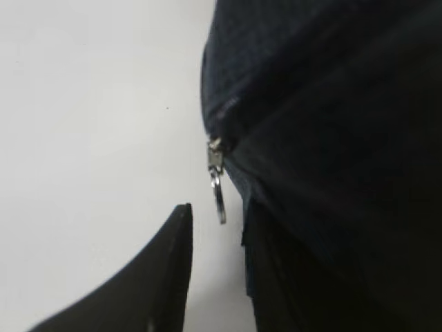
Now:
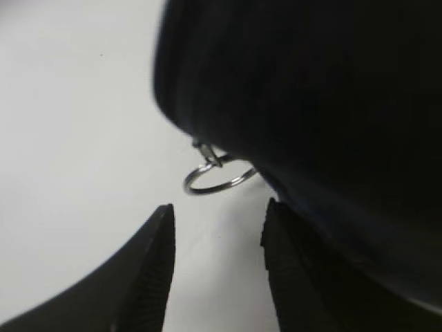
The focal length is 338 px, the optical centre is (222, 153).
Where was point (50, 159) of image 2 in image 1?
[12, 131]
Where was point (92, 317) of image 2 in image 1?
on the gripper
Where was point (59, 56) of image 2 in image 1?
[44, 28]
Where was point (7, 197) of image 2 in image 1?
out of view
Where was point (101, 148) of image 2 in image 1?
[71, 132]
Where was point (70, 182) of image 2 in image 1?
[30, 159]
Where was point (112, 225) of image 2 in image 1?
[67, 212]
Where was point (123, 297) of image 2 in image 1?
on the gripper
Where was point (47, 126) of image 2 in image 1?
[16, 97]
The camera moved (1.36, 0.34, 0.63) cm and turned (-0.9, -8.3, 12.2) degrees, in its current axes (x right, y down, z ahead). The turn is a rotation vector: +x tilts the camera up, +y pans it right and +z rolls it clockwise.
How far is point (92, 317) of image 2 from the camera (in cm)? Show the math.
Match in image 1: it moves with the camera, so can't triangulate
Estimated depth: about 5.9 cm
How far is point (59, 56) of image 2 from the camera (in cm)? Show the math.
Match in image 1: (44, 28)
Lens distortion: small
With the camera's turn undone = (44, 28) rotated by (0.9, 8.3, -12.2) degrees = (81, 64)
Disparity in x = 81 - 59 = 22 px
Pixels from centre = 81 - 222 = -141 px
Depth = (focal length * move right - pixels from centre * move ahead) / disparity = (338 * 1.36 - (-141) * 0.63) / 22 = (459.68 - (-88.83)) / 22 = 548.51 / 22 = 24.9 cm
